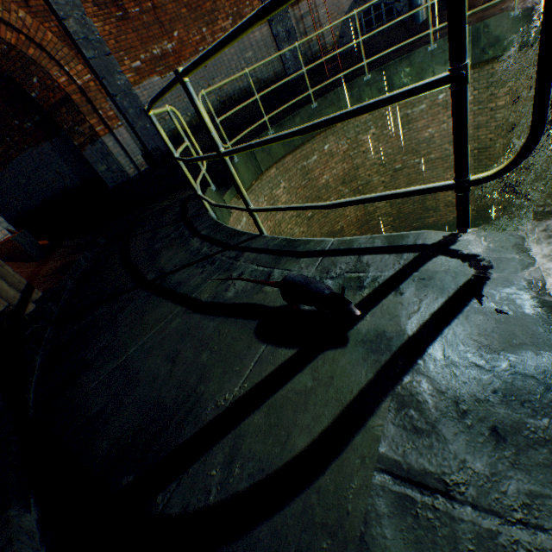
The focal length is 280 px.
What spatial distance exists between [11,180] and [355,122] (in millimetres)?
11070

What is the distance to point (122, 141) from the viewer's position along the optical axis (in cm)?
720

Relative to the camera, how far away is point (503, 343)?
1003 mm

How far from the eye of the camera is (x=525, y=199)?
7.50 meters

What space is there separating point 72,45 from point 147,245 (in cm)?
649

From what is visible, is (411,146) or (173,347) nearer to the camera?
(173,347)

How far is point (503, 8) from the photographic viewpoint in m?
5.85

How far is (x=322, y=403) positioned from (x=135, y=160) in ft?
27.4

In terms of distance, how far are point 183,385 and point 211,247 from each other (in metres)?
1.47

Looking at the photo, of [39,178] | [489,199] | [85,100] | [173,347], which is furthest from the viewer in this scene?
[39,178]

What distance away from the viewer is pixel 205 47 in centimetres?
831

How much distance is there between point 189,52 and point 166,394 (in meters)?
10.1

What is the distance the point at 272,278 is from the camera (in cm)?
181

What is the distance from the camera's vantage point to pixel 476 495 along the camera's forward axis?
0.74 metres

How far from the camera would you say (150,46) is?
7.57 metres

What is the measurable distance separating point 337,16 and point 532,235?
8914 mm

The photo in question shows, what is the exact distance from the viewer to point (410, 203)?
356 inches

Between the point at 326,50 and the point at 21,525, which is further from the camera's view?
the point at 326,50

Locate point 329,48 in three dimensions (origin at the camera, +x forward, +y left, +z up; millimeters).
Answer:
(9156, -1788, 7540)

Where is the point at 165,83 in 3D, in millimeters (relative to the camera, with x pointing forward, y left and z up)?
(7980, 3205, 5574)

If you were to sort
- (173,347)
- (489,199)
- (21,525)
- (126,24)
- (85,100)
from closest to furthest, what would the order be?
(21,525) < (173,347) < (85,100) < (126,24) < (489,199)

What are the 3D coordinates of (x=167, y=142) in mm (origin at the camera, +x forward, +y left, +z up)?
(3002, 1177, 1449)

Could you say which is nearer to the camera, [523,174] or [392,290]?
[392,290]
